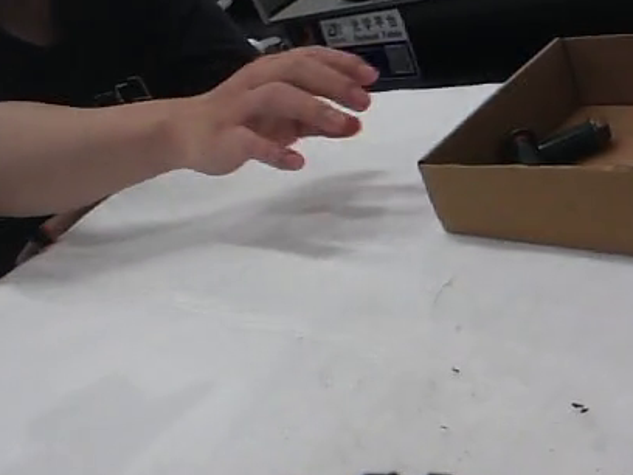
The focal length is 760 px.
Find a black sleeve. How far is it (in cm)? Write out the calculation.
Position in the image: (204, 45)
Edges: (163, 47), (239, 30)
Size in pixels = sqrt((239 - 163)**2 + (47 - 30)**2) = 78 px
Real size ~ 9.2 cm
Depth = focal length * real size / size in pixels = 760 * 9.2 / 78 = 89.6 cm
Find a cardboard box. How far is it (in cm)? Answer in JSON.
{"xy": [542, 205], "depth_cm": 41.5}
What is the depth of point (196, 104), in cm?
55.2
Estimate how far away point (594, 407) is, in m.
0.329
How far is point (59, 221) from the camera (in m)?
0.774
